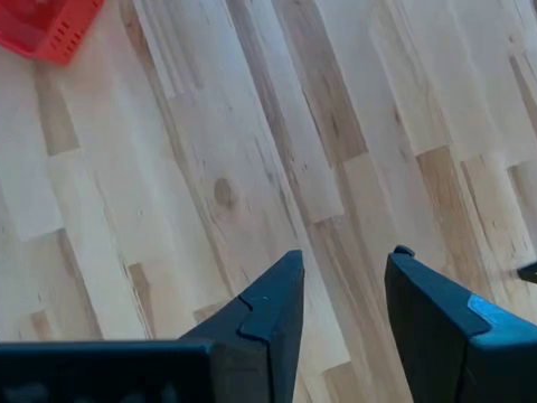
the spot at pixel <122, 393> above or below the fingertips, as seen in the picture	below
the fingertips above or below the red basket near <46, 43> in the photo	below
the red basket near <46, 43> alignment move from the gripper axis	left 0.233 m, up 0.075 m
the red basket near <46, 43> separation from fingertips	0.336 m
